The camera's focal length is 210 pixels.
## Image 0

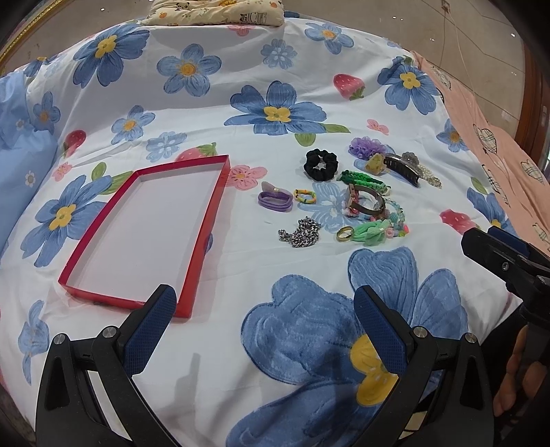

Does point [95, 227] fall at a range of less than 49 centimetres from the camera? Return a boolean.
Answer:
true
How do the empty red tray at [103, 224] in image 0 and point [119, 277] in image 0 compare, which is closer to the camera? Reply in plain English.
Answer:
Point [119, 277] in image 0, it seems.
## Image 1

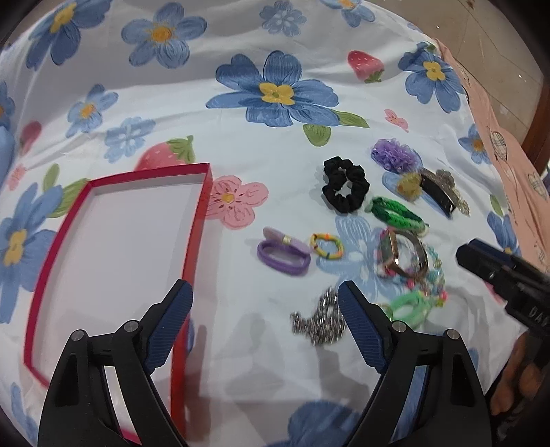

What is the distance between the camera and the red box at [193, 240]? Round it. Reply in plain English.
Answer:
The red box at [193, 240] sits about 18 centimetres away.
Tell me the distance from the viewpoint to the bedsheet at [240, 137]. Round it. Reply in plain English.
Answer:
That's 30 centimetres.
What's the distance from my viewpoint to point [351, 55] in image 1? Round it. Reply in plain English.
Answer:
Looks like 39 centimetres.
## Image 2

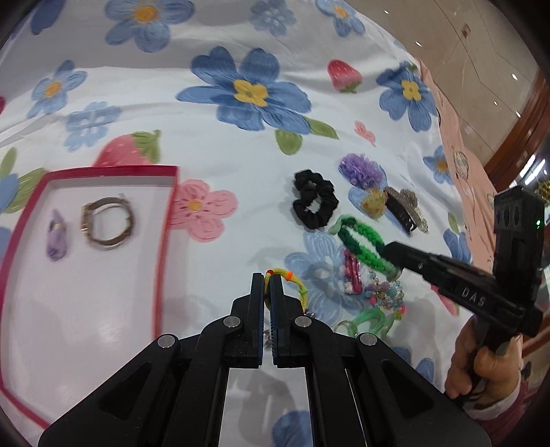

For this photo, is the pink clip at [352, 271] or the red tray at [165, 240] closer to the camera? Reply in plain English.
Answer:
Looks like the red tray.
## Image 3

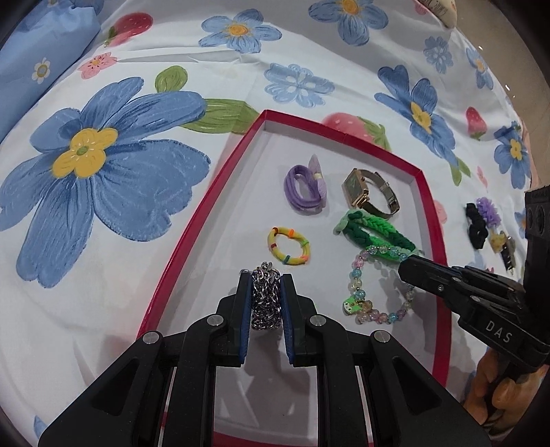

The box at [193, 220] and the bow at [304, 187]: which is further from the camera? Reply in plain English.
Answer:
Probably the bow.
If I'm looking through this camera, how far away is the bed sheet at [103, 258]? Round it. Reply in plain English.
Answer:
The depth is 11 centimetres.
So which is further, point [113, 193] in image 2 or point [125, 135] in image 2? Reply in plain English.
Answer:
Point [125, 135] in image 2, I'd say.
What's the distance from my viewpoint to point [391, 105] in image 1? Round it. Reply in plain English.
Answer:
Close to 43 centimetres.
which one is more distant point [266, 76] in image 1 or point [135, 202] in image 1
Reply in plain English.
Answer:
It's point [266, 76] in image 1.
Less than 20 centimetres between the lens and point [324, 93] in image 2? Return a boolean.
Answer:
false
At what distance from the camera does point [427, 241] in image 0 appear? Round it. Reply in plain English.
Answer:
I'd say 22 centimetres.
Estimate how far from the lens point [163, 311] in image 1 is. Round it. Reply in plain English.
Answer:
I'd estimate 8 centimetres.
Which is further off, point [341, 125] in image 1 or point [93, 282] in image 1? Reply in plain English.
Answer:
It's point [341, 125] in image 1.
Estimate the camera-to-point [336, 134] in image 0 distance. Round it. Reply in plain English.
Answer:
The depth is 47 centimetres.
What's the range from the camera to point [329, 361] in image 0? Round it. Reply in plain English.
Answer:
It's 14 centimetres away.
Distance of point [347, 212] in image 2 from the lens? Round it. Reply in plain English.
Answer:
28 centimetres.
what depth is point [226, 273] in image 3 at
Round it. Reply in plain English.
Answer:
14 centimetres.
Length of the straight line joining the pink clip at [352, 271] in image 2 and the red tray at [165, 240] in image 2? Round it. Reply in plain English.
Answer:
Somewhere around 20 centimetres.
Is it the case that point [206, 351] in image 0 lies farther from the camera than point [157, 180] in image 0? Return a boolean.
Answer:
false
